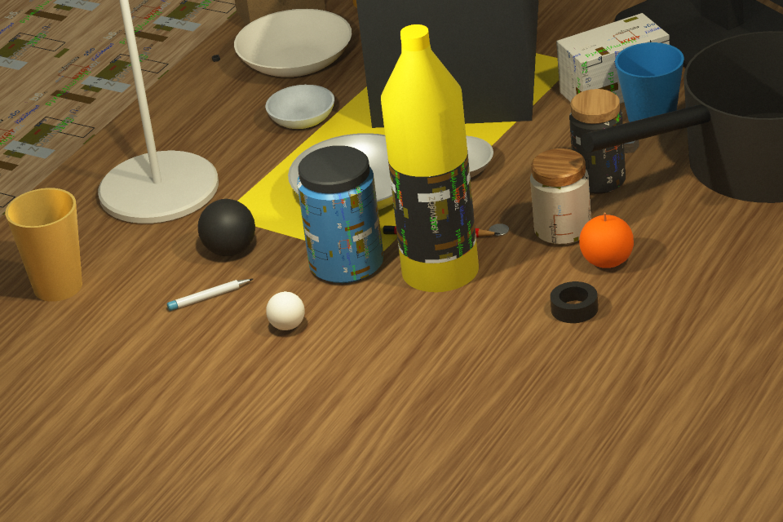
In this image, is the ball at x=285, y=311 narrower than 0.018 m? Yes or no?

No.

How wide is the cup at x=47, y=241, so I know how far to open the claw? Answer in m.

Approximately 0.07 m.

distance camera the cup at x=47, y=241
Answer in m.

Approximately 2.72 m.

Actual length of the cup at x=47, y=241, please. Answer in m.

Approximately 0.13 m.

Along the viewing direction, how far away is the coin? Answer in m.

Approximately 2.80 m.

